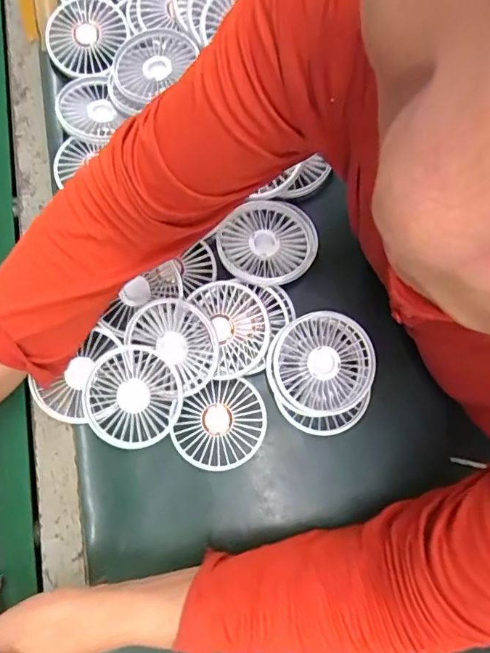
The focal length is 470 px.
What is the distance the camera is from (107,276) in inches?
13.99

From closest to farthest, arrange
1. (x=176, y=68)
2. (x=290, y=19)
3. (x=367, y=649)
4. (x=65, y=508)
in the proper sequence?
(x=290, y=19) < (x=367, y=649) < (x=65, y=508) < (x=176, y=68)

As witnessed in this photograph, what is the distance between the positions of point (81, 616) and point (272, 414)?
0.217 m

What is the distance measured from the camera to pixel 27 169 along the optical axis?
47.8 cm

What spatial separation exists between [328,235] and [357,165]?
212mm

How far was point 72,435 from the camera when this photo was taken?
42.6 cm

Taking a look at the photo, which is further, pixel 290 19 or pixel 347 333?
pixel 347 333

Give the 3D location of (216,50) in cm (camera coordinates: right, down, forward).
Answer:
(-1.6, -15.5, 26.8)

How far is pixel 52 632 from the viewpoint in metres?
0.311

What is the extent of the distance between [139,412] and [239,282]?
149mm

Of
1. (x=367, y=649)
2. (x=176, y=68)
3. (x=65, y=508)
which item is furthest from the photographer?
(x=176, y=68)

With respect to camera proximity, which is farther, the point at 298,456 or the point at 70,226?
the point at 298,456

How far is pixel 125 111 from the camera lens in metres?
0.476

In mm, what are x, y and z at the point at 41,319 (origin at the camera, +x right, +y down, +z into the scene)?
(-151, -5, 349)

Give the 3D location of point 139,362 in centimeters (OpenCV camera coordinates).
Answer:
(-9.6, 3.2, 42.7)

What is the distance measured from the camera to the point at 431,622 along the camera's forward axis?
30.7 cm

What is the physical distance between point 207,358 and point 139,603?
0.195m

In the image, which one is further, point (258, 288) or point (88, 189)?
point (258, 288)

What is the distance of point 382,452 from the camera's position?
0.443 meters

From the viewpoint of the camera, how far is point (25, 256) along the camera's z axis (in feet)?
1.122

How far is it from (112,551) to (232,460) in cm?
13.0

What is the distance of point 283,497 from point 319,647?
0.123m

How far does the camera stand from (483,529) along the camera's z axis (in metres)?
0.274
